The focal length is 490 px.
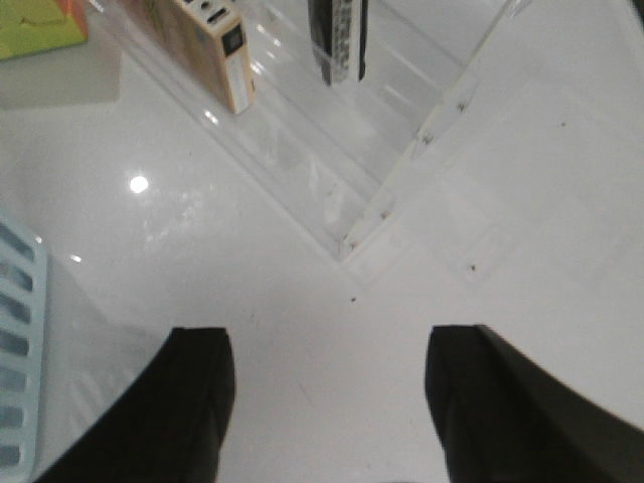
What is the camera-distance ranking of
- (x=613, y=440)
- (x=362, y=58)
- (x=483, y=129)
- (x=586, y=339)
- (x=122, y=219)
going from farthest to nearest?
(x=483, y=129), (x=122, y=219), (x=586, y=339), (x=362, y=58), (x=613, y=440)

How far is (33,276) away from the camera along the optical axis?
0.320 m

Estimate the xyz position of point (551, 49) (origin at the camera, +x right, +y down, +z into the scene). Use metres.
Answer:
(0.200, -0.154, 0.428)

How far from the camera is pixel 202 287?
34.8 centimetres

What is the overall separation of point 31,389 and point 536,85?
42.9cm

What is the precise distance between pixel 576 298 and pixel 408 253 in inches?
4.70

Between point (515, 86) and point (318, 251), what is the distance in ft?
0.719

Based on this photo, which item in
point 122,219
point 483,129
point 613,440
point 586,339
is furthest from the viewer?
point 483,129

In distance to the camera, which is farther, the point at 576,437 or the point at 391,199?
the point at 391,199

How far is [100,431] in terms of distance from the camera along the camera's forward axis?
0.080 meters

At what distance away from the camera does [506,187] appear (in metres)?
0.380

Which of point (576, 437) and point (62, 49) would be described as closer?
point (576, 437)

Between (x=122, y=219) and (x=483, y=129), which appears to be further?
(x=483, y=129)

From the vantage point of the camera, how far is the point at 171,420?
0.268ft

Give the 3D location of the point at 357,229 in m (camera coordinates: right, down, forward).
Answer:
(0.027, 0.000, 0.338)

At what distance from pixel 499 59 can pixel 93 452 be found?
43.4 centimetres

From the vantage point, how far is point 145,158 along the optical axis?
1.262 ft

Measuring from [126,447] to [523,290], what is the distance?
32.5 cm

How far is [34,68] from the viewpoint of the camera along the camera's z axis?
414 millimetres

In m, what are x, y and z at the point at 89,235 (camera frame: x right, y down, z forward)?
(-0.166, 0.004, 0.360)

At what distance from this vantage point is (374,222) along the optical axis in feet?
1.154

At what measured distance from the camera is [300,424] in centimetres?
31.6

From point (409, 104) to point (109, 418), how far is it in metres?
0.367
